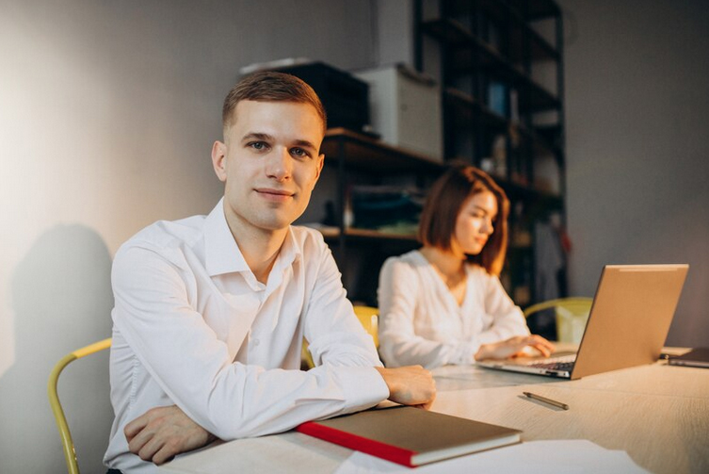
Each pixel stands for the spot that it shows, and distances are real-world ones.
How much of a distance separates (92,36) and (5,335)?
94 centimetres

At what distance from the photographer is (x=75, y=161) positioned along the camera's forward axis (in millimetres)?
1850

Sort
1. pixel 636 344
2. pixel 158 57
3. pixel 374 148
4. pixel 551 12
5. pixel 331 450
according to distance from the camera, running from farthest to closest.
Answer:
pixel 551 12
pixel 374 148
pixel 158 57
pixel 636 344
pixel 331 450

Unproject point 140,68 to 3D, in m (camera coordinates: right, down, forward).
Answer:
(-0.73, -0.58, 2.07)

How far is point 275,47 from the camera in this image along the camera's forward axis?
9.04 feet

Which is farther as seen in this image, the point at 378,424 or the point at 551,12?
the point at 551,12

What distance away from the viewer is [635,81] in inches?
194

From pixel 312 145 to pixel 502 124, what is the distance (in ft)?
10.1

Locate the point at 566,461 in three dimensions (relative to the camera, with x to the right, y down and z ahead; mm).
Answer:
(298, 315, 852)

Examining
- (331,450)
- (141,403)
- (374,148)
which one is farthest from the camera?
(374,148)

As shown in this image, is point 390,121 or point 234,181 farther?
point 390,121

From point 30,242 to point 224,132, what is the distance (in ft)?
2.52

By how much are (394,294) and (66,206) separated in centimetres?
110

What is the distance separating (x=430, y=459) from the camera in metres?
0.82

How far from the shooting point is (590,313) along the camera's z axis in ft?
4.56

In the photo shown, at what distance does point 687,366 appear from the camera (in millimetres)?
1779

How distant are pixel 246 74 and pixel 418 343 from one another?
52.9 inches

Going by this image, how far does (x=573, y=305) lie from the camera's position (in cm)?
286

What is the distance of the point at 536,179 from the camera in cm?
513

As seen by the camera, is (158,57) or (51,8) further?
(158,57)

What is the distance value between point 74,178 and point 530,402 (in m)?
1.45

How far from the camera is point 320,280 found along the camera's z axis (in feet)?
5.05

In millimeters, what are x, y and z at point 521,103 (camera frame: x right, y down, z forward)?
(1295, -1039, 4711)
